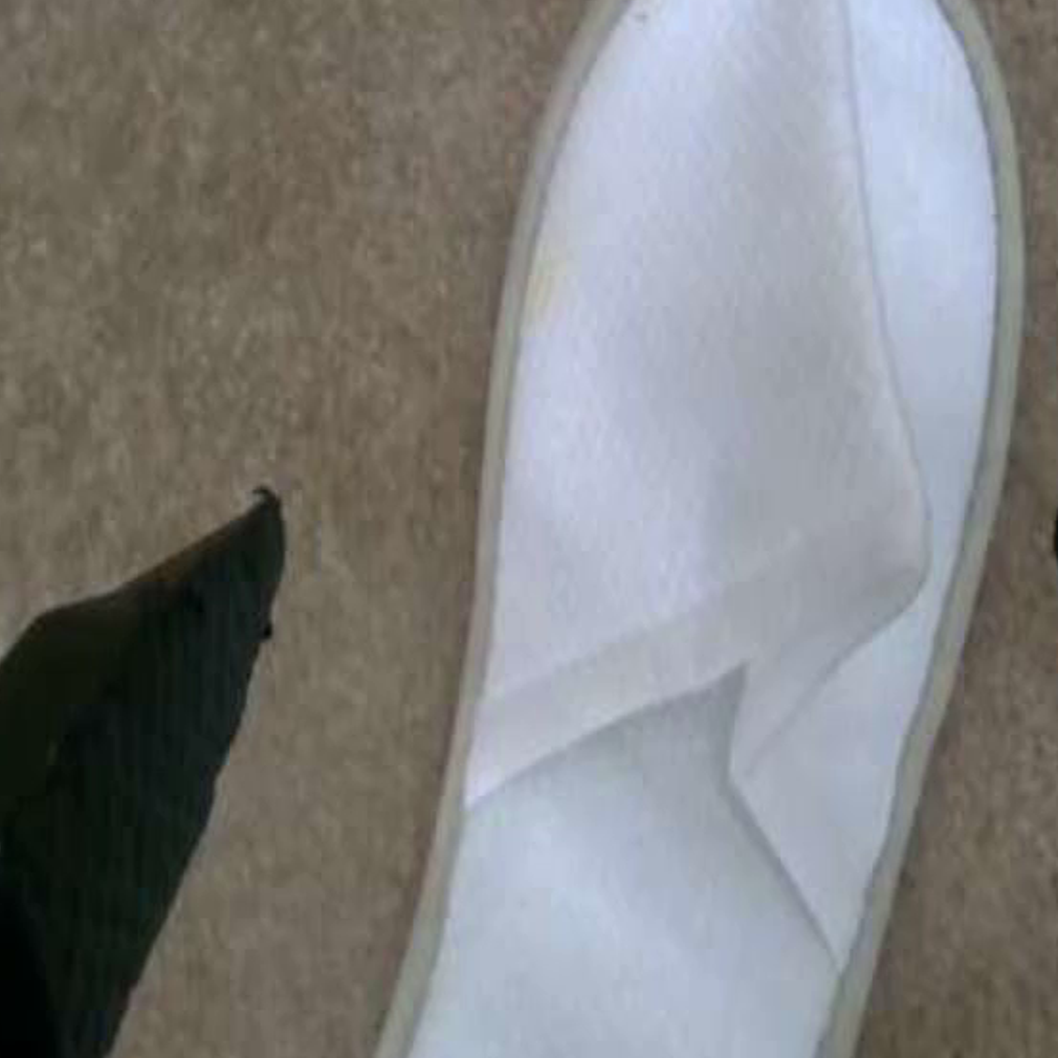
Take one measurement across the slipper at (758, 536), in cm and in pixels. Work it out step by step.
Real size ~ 11.0 cm
Endpoints: (481, 488), (981, 576)
Apparent size = sqrt((981 - 481)**2 + (576 - 488)**2) = 508 px
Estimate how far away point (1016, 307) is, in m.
0.202
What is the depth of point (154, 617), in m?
0.090
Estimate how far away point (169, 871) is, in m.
0.091
